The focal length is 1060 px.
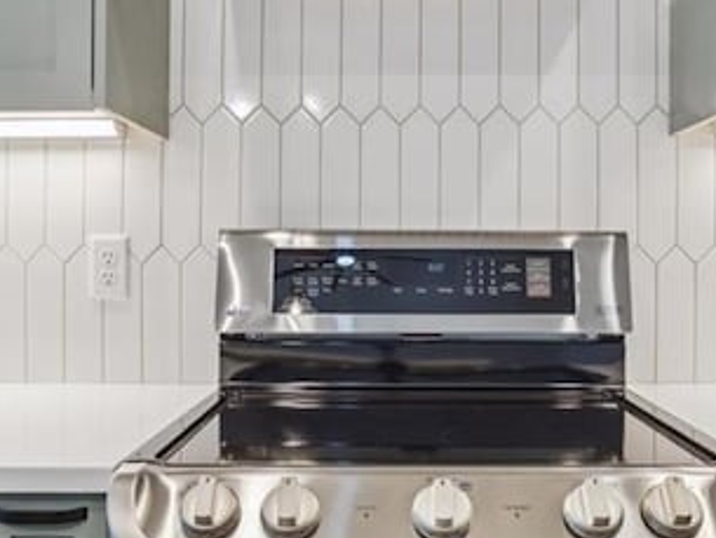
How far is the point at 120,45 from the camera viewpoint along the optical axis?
1.64 meters

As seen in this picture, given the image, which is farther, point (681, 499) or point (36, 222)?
point (36, 222)

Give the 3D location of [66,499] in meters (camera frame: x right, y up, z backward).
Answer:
(-0.35, -0.27, -1.30)

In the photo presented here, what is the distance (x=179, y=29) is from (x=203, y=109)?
15cm

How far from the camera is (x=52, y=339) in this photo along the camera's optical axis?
1.93 metres

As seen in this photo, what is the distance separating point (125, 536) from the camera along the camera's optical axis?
1.21 m

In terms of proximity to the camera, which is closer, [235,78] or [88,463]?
[88,463]

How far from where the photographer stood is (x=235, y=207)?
6.25ft

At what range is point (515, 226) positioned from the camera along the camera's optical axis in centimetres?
187

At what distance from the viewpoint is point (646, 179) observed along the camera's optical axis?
1.87 meters

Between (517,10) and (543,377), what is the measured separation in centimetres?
66

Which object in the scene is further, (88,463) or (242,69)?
(242,69)

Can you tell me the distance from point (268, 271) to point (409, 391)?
0.99 feet

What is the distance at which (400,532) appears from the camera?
119cm

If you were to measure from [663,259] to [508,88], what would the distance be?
415 mm

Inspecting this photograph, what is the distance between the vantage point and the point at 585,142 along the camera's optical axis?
73.6 inches

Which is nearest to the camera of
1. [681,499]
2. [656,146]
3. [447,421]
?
[681,499]

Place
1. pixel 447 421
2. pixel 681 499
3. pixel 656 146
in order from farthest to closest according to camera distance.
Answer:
pixel 656 146, pixel 447 421, pixel 681 499

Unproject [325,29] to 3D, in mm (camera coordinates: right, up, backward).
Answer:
(-58, 428, -1885)

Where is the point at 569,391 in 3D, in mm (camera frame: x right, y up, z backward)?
(348, -200, -1722)

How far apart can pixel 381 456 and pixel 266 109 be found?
2.63ft

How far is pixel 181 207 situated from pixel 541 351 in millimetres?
687

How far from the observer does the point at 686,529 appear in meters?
1.17
